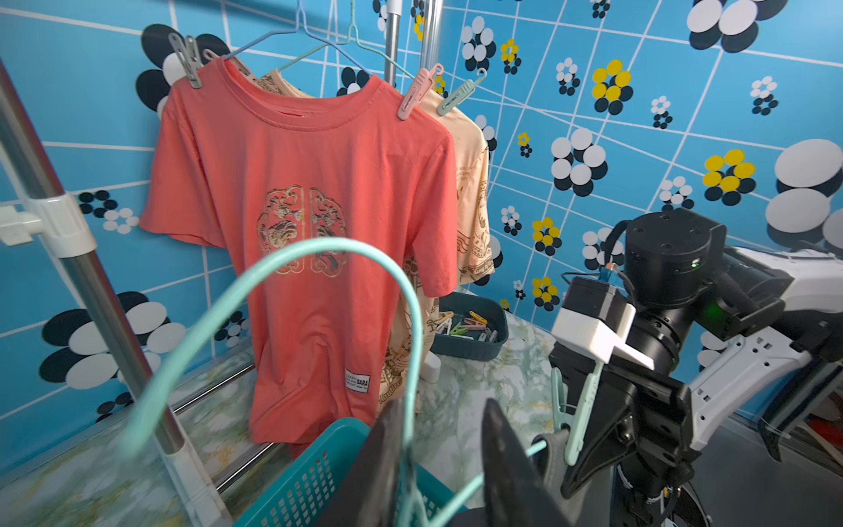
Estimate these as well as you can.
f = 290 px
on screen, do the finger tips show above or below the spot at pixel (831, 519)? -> In the shot, the finger tips are above the spot at pixel (831, 519).
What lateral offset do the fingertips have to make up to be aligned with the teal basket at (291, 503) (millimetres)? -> Taken left-right from the claw, the teal basket at (291, 503) is located 29 mm left.
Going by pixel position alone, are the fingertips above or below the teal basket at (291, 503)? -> The fingertips appear above the teal basket at (291, 503) in the image.
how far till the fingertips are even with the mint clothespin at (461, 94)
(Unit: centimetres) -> The fingertips would draw level with the mint clothespin at (461, 94) after a forward move of 37.7 cm.
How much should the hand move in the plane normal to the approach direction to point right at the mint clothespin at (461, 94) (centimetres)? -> To line the gripper up with the mint clothespin at (461, 94) in its own frame, it should move 3.5 cm right and 8.1 cm up.
